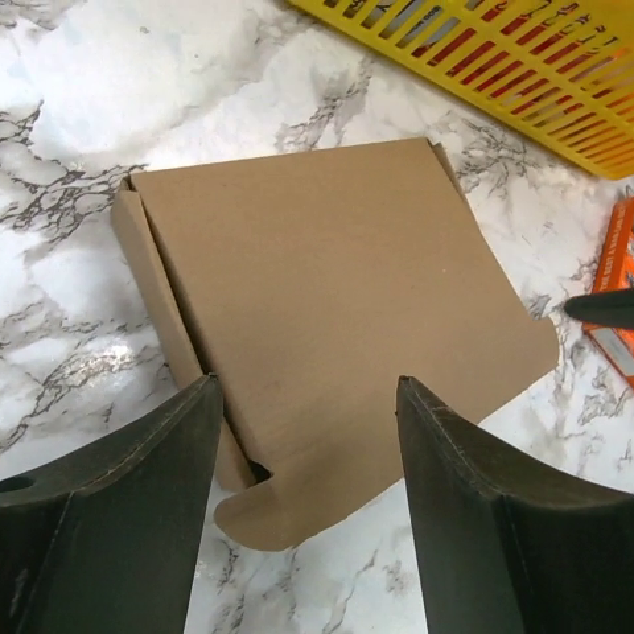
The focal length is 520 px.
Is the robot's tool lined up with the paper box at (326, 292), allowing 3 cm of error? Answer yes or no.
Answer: no
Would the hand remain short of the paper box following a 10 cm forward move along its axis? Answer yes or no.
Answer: no
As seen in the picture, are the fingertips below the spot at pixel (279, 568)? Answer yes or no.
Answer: no
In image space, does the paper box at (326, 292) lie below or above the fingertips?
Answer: above
